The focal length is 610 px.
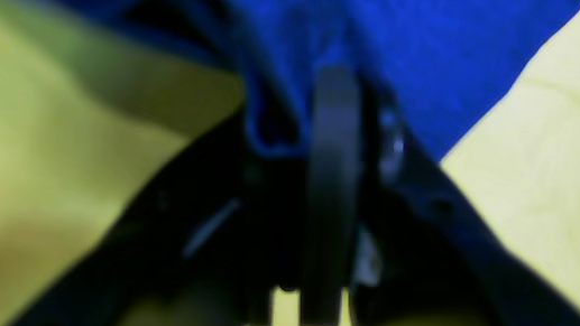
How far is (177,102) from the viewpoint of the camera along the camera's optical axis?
179mm

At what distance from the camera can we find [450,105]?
0.217 meters

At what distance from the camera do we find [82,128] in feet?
0.535

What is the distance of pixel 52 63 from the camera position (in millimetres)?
161

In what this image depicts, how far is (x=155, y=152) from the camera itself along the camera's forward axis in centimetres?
17.4

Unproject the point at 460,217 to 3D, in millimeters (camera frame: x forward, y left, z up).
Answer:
(81, -23, -7)

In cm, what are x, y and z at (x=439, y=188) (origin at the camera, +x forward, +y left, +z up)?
(8.6, -2.1, -0.4)

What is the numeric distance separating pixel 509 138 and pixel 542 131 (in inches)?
0.94

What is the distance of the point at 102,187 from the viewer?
16.4 cm

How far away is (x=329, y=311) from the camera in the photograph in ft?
0.330

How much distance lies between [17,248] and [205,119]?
6.2 cm

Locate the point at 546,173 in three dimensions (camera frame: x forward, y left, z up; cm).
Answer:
(27.6, -11.9, -0.4)

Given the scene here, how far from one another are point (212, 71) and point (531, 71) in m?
0.166

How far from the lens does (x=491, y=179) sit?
0.255m

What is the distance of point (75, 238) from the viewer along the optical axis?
0.159 m
